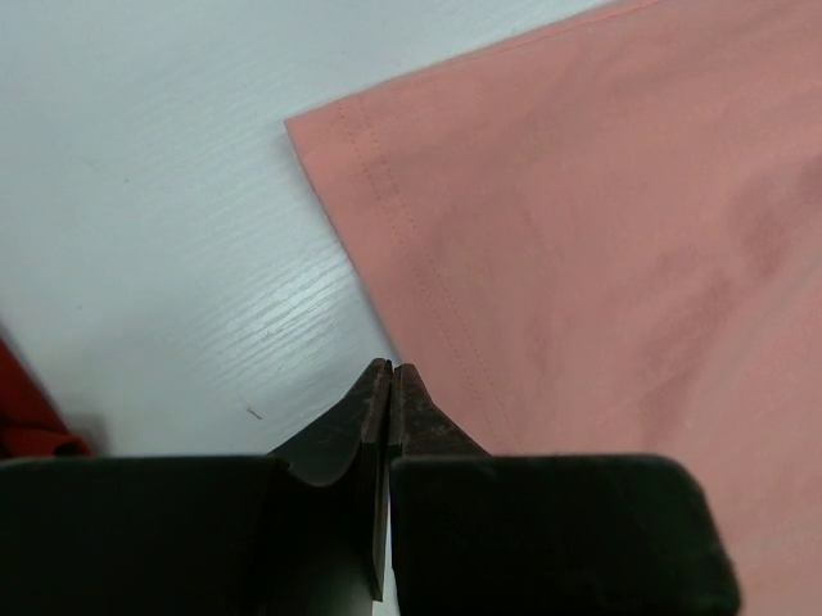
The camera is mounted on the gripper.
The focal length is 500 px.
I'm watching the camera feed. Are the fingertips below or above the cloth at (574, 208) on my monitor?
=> Below.
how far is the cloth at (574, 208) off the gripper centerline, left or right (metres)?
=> 0.062m to the right.
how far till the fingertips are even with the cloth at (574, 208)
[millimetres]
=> 58mm.
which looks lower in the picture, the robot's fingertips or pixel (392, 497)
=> Pixel (392, 497).
